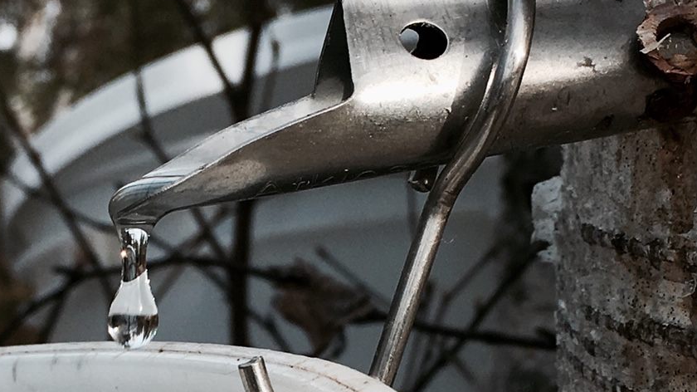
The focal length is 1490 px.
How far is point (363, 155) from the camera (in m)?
0.208
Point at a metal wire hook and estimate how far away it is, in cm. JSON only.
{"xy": [433, 209], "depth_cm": 21.8}
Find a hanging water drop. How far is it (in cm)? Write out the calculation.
Position in the image: (133, 295)
Endpoints: (131, 347), (134, 228)
Span in the image = √((134 - 131)² + (347 - 228)²) = 119 px
Actual span ≈ 1.8 cm
Depth = focal length × actual span / span in the image = 1490 × 1.8 / 119 = 22.5 cm
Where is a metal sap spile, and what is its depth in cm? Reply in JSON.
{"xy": [429, 78], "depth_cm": 20.9}
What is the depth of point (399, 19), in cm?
21.0
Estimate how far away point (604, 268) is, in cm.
24.4
